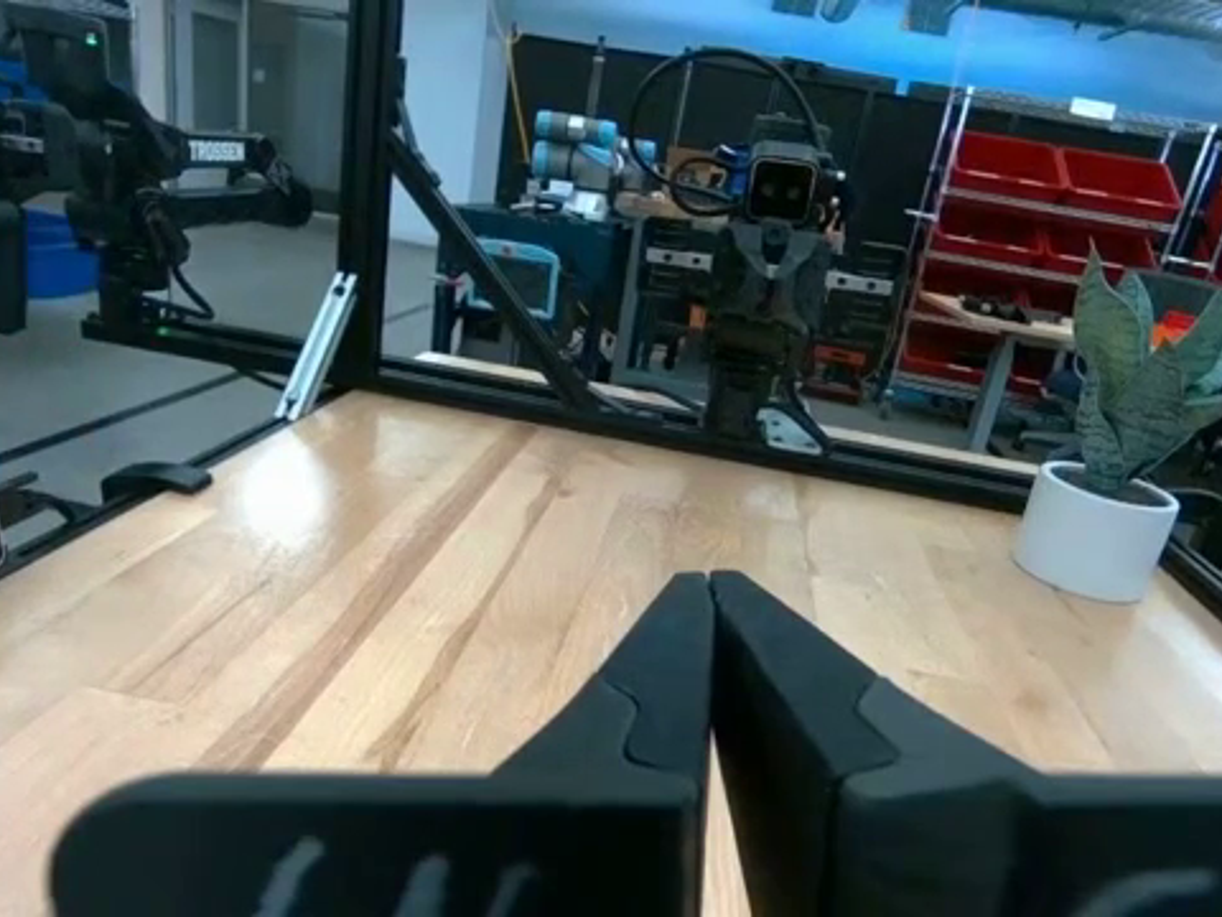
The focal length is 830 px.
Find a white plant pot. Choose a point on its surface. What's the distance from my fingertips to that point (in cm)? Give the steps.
Where the fingertips would meet: at (701, 602), depth ≈ 10.9 cm
White plant pot: at (1090, 538), depth ≈ 56.7 cm
Forward = object depth − fingertip depth = 56.7 − 10.9 = 45.8 cm
Right of the fingertips ≈ 31.5 cm
Down from the fingertips ≈ 3.5 cm
Total distance = √(forward² + right² + down²) = √(45.8² + 31.5² + 3.5²) = 55.7 cm
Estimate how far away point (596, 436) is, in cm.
74.6
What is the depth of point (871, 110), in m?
3.868
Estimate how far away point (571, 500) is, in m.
0.601
